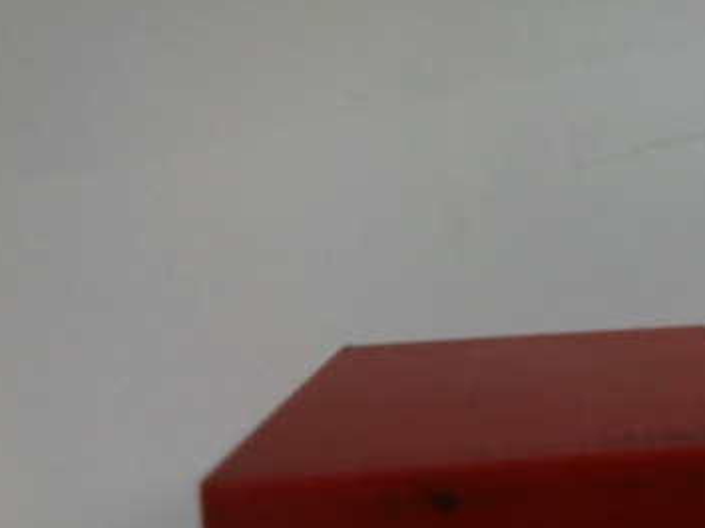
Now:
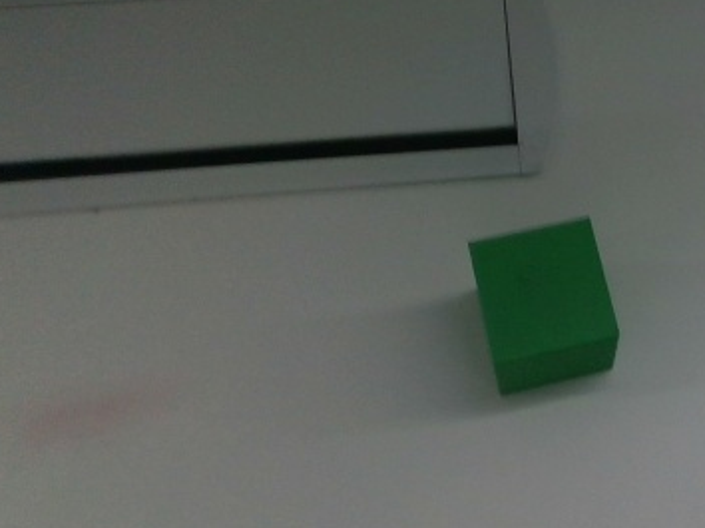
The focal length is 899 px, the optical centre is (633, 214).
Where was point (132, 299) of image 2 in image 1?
out of view
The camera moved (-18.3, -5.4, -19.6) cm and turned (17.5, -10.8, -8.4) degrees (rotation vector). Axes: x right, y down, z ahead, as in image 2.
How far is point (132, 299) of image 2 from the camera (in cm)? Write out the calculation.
In image 1: out of view, so can't triangulate
Depth by eye: about 36.7 cm
